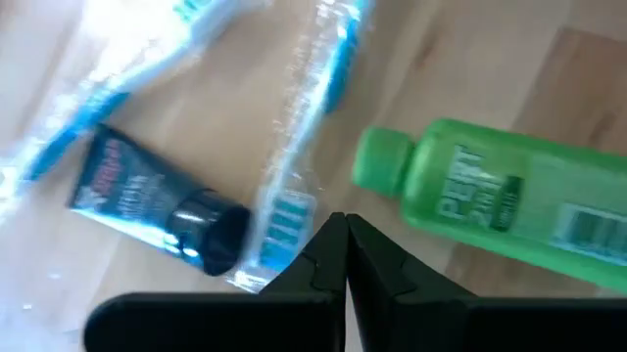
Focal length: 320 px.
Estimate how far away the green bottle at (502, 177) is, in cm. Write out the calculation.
Physical size ≈ 3.6 cm
Edges: (485, 248), (514, 134)
Size in the image = √((514 − 485)² + (248 − 134)²) = 118 px
Depth = focal length × physical size / size in the image = 320 × 3.6 / 118 = 9.8 cm
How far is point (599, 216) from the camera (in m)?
0.09
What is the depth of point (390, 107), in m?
0.13
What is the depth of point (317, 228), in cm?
12.8
